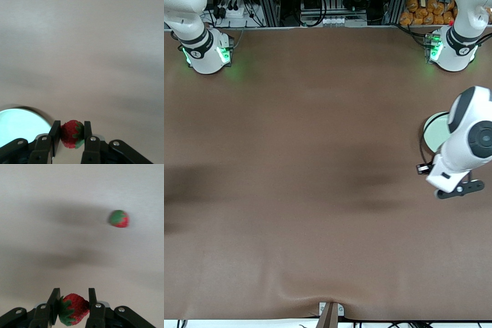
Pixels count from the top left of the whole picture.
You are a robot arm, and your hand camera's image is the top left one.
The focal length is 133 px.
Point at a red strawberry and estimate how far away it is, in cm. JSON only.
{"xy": [71, 133], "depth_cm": 14.3}
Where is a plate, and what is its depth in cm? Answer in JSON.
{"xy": [16, 127], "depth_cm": 38.0}
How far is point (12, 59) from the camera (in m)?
0.33
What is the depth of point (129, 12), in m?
0.27
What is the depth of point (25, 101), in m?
0.36
